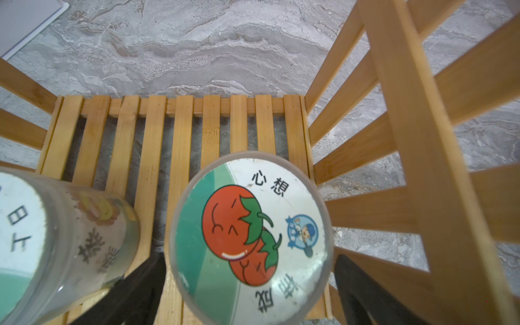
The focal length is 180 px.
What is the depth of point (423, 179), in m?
0.078
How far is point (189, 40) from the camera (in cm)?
26.5
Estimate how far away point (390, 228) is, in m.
0.097
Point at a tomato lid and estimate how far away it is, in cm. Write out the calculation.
Pixel: (252, 238)
Edges: (170, 239), (332, 236)
Apparent size = √((332 − 170)² + (239 − 236)²) = 162 px
Real size ≈ 8.4 cm
Depth = focal length × real size ÷ apparent size = 180 × 8.4 ÷ 162 = 9.3 cm
